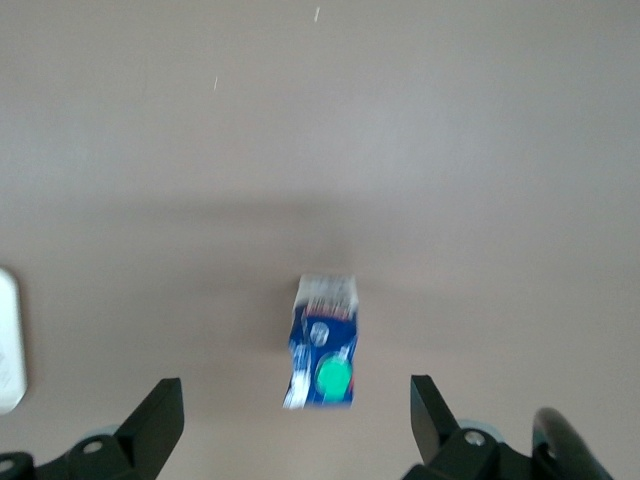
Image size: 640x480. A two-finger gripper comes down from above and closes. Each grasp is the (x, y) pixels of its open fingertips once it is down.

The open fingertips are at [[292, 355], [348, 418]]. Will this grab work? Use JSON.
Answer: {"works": false, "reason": "finger_hits_object"}

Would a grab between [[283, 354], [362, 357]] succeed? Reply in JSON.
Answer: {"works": true}

